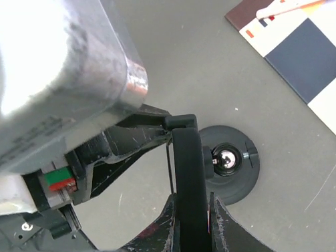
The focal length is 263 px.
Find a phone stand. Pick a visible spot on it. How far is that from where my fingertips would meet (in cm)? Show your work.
Where the fingertips would meet: pixel (200, 197), depth ≈ 14.9 cm
Phone stand: pixel (243, 183), depth ≈ 36.3 cm
Forward = object depth - fingertip depth = 36.3 - 14.9 = 21.4 cm
Right of the fingertips ≈ 5.5 cm
Down from the fingertips ≈ 1.0 cm
Distance = √(forward² + right² + down²) = √(21.4² + 5.5² + 1.0²) = 22.1 cm
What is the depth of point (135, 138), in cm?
14.1
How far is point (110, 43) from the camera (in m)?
0.043
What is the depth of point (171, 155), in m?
0.376
